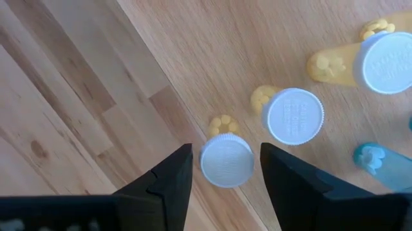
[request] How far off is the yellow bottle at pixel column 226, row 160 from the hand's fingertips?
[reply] About 10 millimeters
